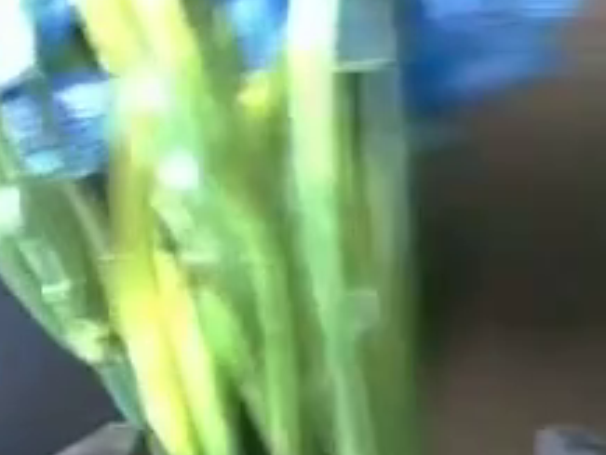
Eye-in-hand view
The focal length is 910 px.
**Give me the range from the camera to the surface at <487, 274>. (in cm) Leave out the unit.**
13.4

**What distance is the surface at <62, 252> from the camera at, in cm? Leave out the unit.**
10.5

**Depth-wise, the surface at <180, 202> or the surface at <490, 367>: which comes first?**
surface at <180, 202>

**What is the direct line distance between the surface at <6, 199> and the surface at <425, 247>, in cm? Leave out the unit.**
6.0

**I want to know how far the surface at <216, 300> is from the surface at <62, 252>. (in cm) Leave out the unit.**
1.9

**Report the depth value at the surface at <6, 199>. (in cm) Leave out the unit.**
10.5

